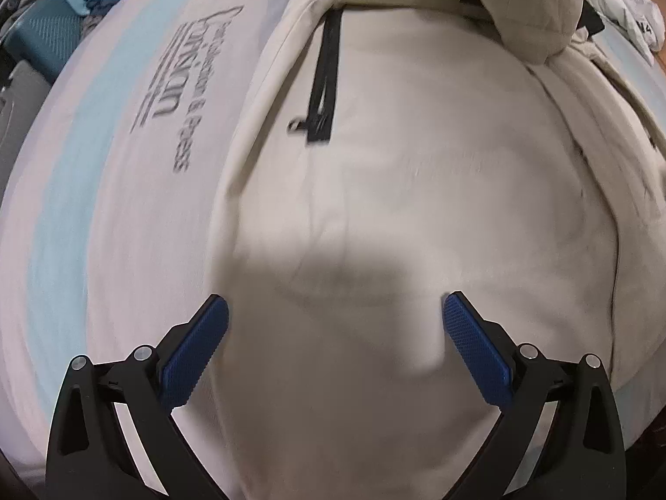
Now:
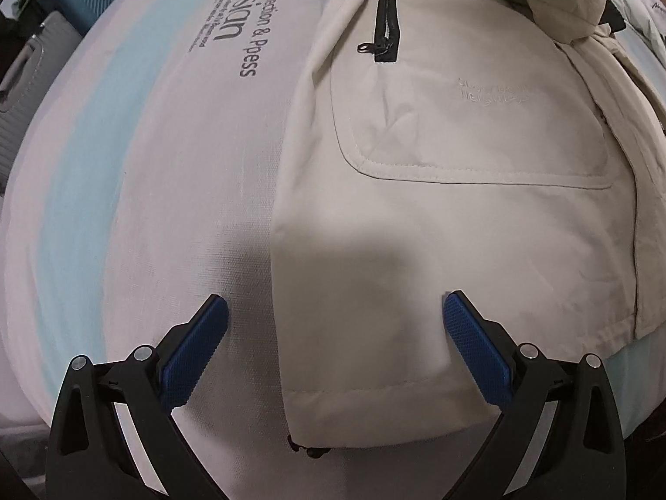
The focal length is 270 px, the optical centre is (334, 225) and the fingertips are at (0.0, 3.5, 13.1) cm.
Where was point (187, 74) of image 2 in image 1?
[128, 165]
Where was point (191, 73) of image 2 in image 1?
[131, 163]
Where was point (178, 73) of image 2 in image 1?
[121, 162]
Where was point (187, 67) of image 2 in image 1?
[128, 154]
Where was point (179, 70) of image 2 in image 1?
[123, 157]
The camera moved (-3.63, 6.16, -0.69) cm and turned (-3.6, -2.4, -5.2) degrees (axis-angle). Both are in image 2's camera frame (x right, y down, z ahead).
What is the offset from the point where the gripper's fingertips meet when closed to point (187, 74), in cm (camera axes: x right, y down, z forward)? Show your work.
Same point in image 1: (128, 165)
Lens distortion: too large to triangulate
Depth by eye ≈ 19.1 cm
Right of the camera ≈ -13.5 cm
Down from the camera ≈ -13.8 cm
From the fingertips = (right, down, depth) - fingertips = (-13.5, -13.8, 19.1) - (0.0, 3.5, 13.1) = (-13.5, -17.3, 6.0) cm
Would the fingertips close on that exact spot? no
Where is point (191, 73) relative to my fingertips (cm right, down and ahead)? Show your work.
Same point in image 1: (131, 163)
Lens distortion: too large to triangulate
Depth by eye ≈ 19.1 cm
Right of the camera ≈ -13.0 cm
Down from the camera ≈ -13.9 cm
From the fingertips = (right, down, depth) - fingertips = (-13.0, -13.9, 19.1) - (0.0, 3.5, 13.1) = (-13.0, -17.4, 6.0) cm
Would the fingertips close on that exact spot? no
